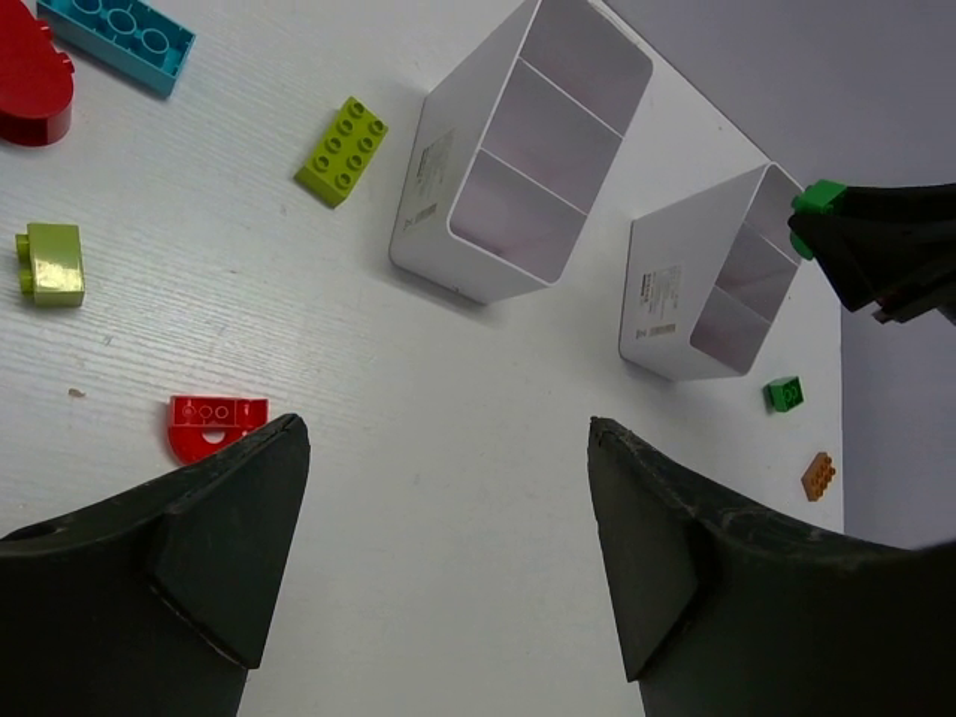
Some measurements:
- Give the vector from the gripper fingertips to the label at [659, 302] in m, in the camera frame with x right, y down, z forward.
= [0.171, -0.070, 0.353]
